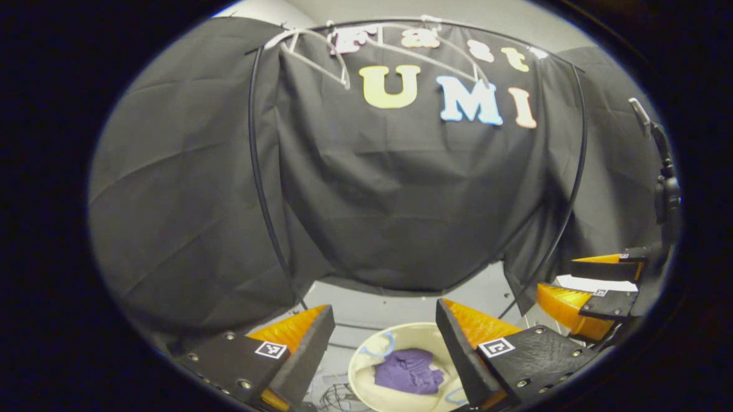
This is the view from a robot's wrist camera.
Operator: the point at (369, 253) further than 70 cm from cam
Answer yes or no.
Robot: Yes
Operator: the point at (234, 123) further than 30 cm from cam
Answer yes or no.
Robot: Yes
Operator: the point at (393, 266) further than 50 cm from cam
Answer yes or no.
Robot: Yes
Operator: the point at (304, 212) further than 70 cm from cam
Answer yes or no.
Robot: Yes
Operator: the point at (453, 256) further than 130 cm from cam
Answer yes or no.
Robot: No
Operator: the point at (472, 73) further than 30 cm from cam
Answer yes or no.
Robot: Yes
